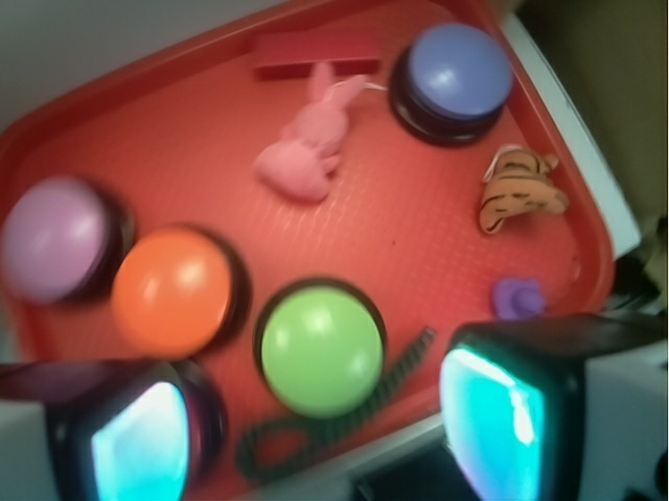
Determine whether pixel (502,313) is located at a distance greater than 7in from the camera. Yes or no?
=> yes
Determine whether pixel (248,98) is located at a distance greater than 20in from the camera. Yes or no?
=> no
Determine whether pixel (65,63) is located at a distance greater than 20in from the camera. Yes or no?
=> no
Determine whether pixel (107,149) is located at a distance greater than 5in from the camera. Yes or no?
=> yes
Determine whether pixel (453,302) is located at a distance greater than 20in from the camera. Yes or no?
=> no
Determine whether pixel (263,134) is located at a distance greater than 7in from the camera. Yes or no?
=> yes
